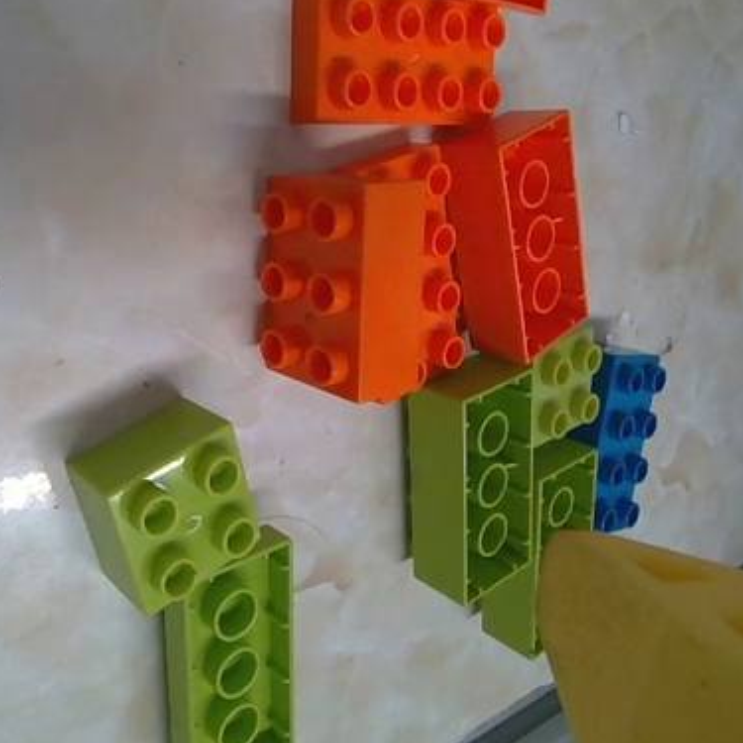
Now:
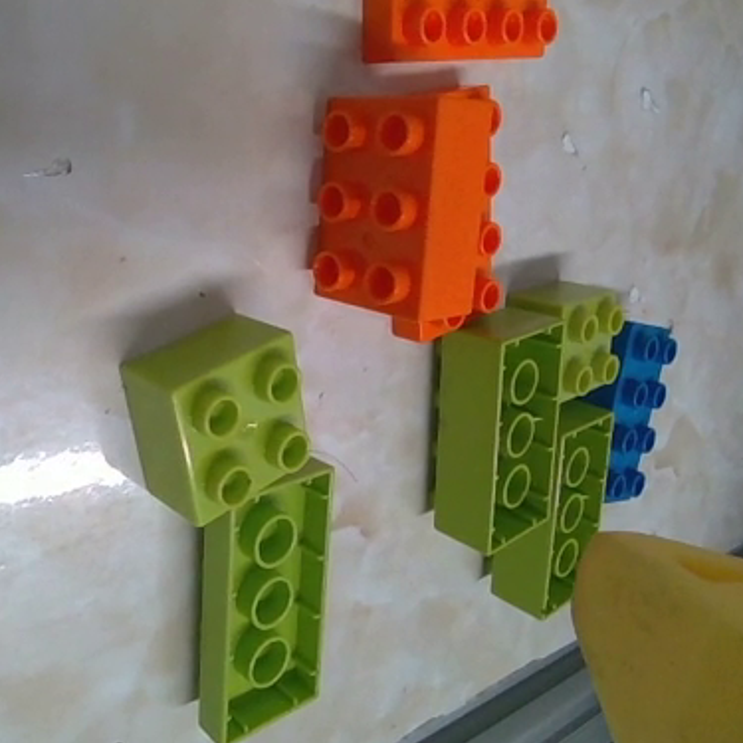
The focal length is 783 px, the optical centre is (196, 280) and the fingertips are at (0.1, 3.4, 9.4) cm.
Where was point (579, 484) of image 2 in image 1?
[564, 522]
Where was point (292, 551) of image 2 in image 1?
[256, 621]
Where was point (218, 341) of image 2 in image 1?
[157, 437]
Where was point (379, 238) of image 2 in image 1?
[319, 318]
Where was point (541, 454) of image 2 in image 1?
[518, 500]
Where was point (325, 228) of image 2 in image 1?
[270, 305]
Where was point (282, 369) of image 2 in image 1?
[221, 462]
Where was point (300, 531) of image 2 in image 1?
[263, 600]
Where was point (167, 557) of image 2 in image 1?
[130, 635]
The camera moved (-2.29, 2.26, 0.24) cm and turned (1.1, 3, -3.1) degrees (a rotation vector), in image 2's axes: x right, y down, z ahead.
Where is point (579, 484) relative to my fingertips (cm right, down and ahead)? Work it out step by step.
Match in image 1: (564, 522)
Lens distortion: small
Corrected for the turn = (564, 522) rotated by (-1.1, -3, 3.1) degrees = (504, 551)
Disparity in x = 504 - 579 = -75 px
Pixels from centre = 504 - 196 = 308 px
Depth = (focal length * move right - pixels from centre * move ahead) / disparity = (783 * (-2.29) - 308 * 0.24) / (-75) = (-1793.07 - 73.92) / (-75) = -1866.99 / (-75) = 24.9 cm
Right of the camera: about 12.3 cm
Down from the camera: about 6.5 cm
Offset = (right, down, depth) - fingertips = (12.3, 6.5, 24.9) - (0.1, 3.4, 9.4) = (12.2, 3.1, 15.5) cm
Would closing now pinch that exact spot? no
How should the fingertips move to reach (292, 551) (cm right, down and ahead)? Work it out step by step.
Match in image 1: (256, 621)
Lens distortion: small
Corrected for the turn = (256, 621) rotated by (-1.1, -3, 3.1) degrees = (196, 640)
Disparity in x = 196 - 292 = -96 px
Pixels from centre = 196 - 196 = 0 px
Depth = (focal length * move right - pixels from centre * move ahead) / disparity = (783 * (-2.29) - 0 * 0.24) / (-96) = (-1793.07 - 0) / (-96) = -1793.07 / (-96) = 18.7 cm
Right of the camera = (x - centre x) * depth / focal length = (292 - 196) * 18.7 / 783 = 2.3 cm
Down from the camera = (y - centre y) * depth / focal length = (551 - 280) * 18.7 / 783 = 6.5 cm
Offset = (right, down, depth) - fingertips = (2.3, 6.5, 18.7) - (0.1, 3.4, 9.4) = (2.2, 3.1, 9.3) cm
Would closing now pinch that exact spot? no
